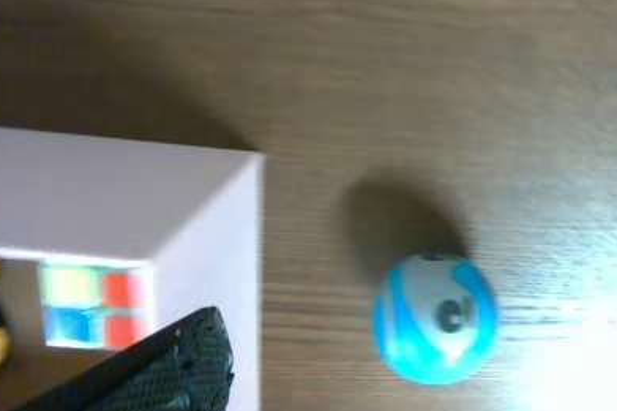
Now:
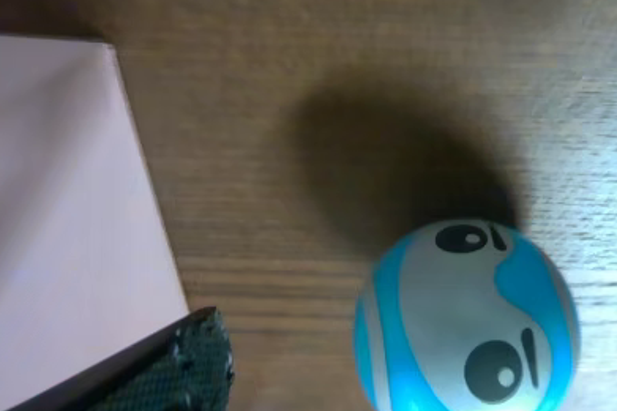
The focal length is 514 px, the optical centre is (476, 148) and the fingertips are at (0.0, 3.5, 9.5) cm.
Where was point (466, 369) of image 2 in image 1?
[432, 314]
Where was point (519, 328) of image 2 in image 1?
[463, 295]
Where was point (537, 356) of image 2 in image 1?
[472, 309]
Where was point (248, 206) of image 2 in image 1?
[311, 247]
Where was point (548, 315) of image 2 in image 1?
[479, 292]
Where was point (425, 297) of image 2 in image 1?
[414, 281]
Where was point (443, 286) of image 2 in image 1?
[423, 276]
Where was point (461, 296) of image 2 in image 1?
[432, 280]
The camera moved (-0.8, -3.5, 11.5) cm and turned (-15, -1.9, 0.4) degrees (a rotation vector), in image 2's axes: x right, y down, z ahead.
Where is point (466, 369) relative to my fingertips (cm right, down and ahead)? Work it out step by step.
In image 1: (432, 314)
Lens distortion: small
Corrected for the turn = (432, 314) rotated by (15, 1.9, -0.4) degrees = (452, 174)
Shift in y = 174 - 369 = -195 px
Pixels from centre = 174 - 148 = 26 px
Depth = (focal length * move down - pixels from centre * move ahead) / shift = (514 * (-3.5) - 26 * 11.5) / (-195) = (-1799 - 299) / (-195) = -2098 / (-195) = 10.8 cm
Right of the camera = (x - centre x) * depth / focal length = (466 - 476) * 10.8 / 514 = -0.2 cm
Down from the camera = (y - centre y) * depth / focal length = (369 - 148) * 10.8 / 514 = 4.6 cm
From the fingertips = (right, down, depth) - fingertips = (-0.2, 4.6, 10.8) - (0.0, 3.5, 9.5) = (-0.2, 1.1, 1.3) cm
Between the fingers? maybe
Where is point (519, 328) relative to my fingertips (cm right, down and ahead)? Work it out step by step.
In image 1: (463, 295)
Lens distortion: small
Corrected for the turn = (463, 295) rotated by (15, 1.9, -0.4) degrees = (481, 157)
Shift in y = 157 - 328 = -171 px
Pixels from centre = 157 - 148 = 9 px
Depth = (focal length * move down - pixels from centre * move ahead) / shift = (514 * (-3.5) - 9 * 11.5) / (-171) = (-1799 - 103.5) / (-171) = -1902.5 / (-171) = 11.1 cm
Right of the camera = (x - centre x) * depth / focal length = (519 - 476) * 11.1 / 514 = 0.9 cm
Down from the camera = (y - centre y) * depth / focal length = (328 - 148) * 11.1 / 514 = 3.9 cm
From the fingertips = (right, down, depth) - fingertips = (0.9, 3.9, 11.1) - (0.0, 3.5, 9.5) = (0.9, 0.4, 1.6) cm
Between the fingers? maybe
